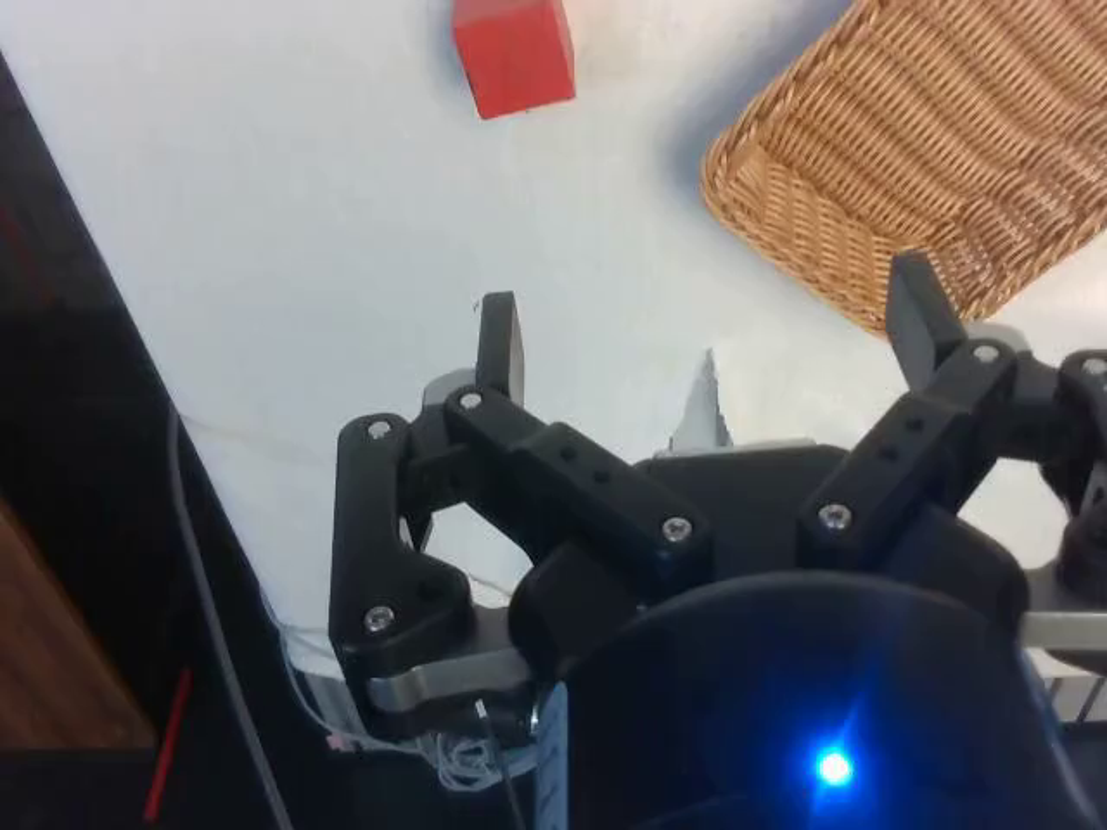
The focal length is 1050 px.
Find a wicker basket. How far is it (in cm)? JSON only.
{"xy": [936, 128], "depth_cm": 56.9}
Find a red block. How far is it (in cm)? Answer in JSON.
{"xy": [512, 42], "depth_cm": 49.7}
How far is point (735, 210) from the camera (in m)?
0.547
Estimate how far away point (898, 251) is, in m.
0.620
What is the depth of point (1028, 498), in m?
0.800
